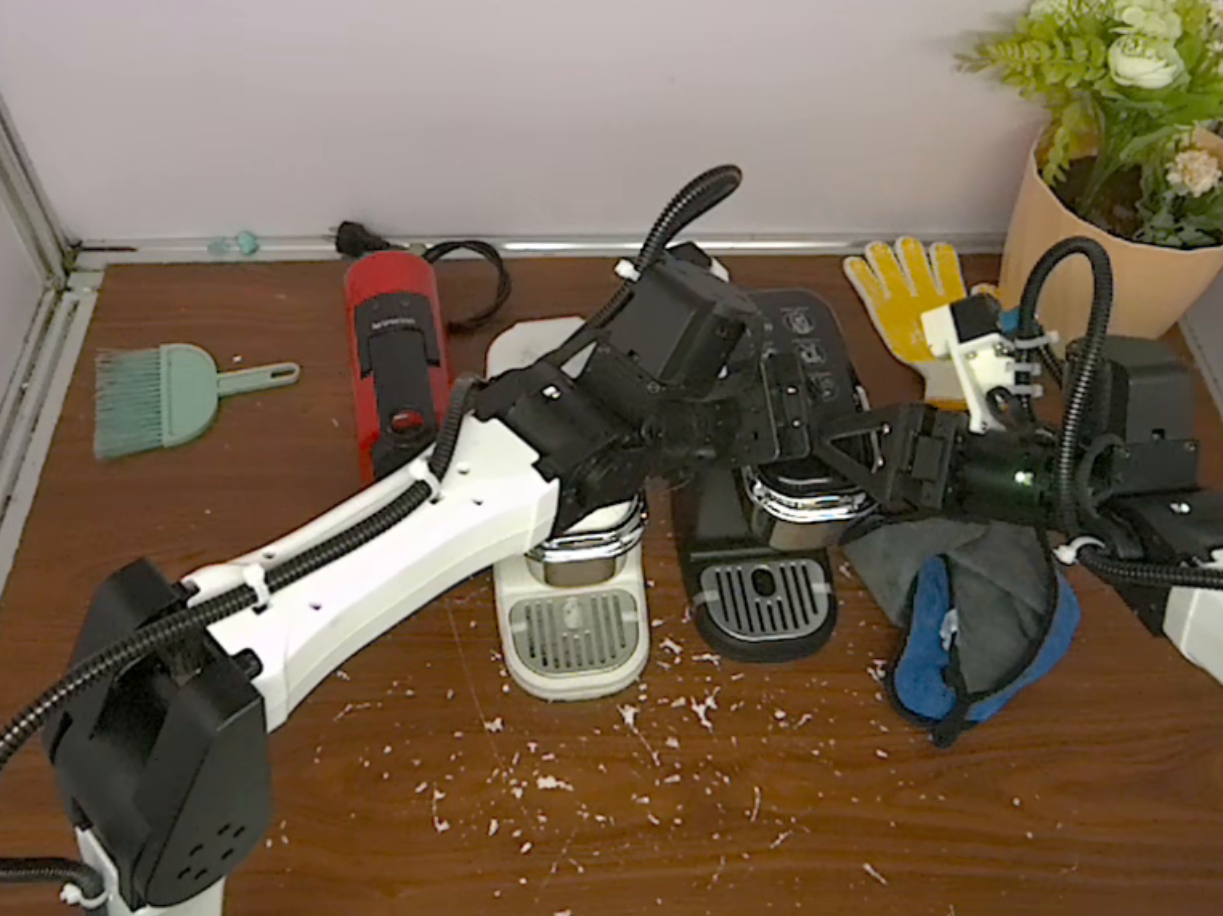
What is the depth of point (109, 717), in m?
0.501
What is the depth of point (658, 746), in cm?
89.7
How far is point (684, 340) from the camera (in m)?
0.620
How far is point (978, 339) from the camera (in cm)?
74.5
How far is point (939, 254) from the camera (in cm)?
122.8
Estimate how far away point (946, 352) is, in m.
0.756
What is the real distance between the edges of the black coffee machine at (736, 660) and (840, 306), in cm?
29.5
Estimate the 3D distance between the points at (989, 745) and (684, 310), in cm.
51.0
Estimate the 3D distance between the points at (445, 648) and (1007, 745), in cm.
44.5
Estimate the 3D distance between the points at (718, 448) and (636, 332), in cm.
12.9
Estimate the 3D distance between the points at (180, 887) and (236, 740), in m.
0.094
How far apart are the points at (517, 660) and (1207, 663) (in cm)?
49.7
